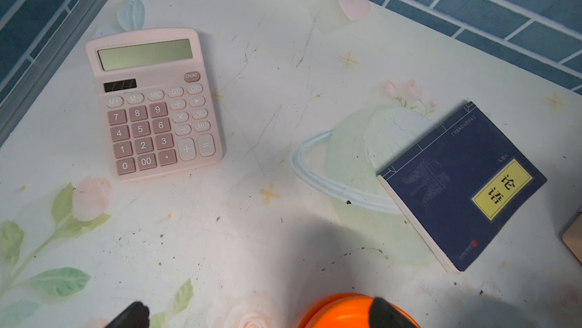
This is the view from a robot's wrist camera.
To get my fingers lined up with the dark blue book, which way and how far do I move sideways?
right: 248 millimeters
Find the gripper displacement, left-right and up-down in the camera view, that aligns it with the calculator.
left: 107 millimeters; up: 22 millimeters
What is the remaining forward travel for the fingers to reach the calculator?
179 millimeters
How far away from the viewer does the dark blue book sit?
280 millimeters
